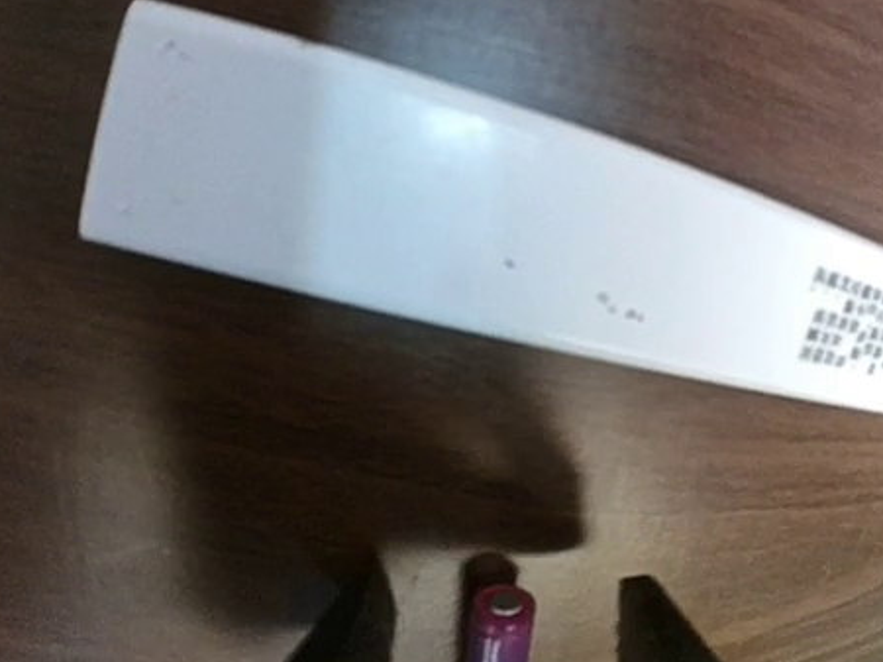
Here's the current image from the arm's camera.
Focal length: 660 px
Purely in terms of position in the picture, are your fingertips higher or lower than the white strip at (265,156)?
lower

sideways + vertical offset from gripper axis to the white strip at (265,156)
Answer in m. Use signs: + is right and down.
[-0.028, -0.068]

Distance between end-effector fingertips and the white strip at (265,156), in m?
0.074

